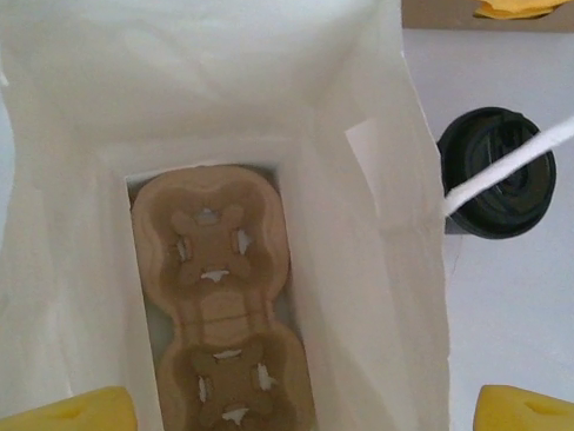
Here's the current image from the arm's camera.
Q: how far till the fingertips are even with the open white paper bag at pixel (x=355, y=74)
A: Approx. 4.0 inches.
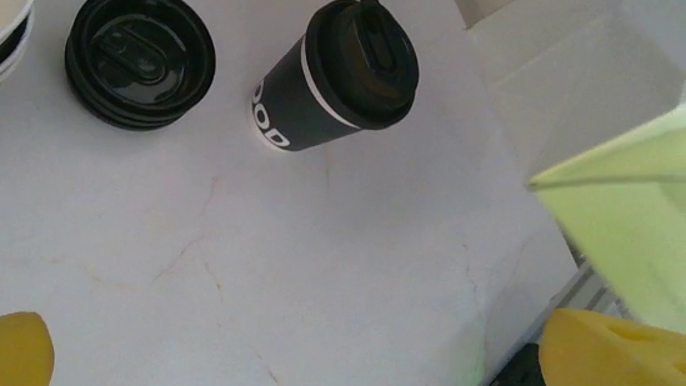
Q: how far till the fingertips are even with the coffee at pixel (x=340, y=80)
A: Approx. 8.8 inches.
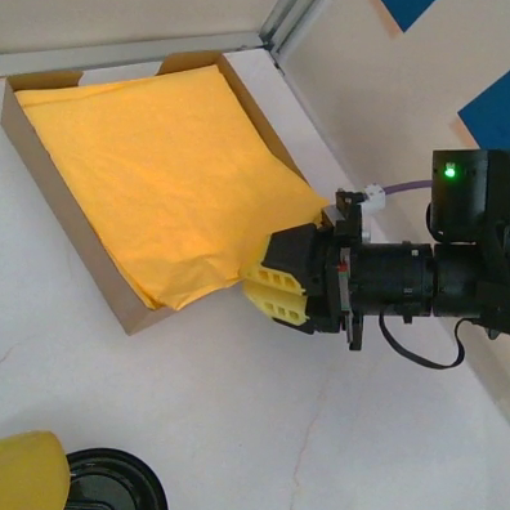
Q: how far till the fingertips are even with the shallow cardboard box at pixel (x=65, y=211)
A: Approx. 11.8 inches.
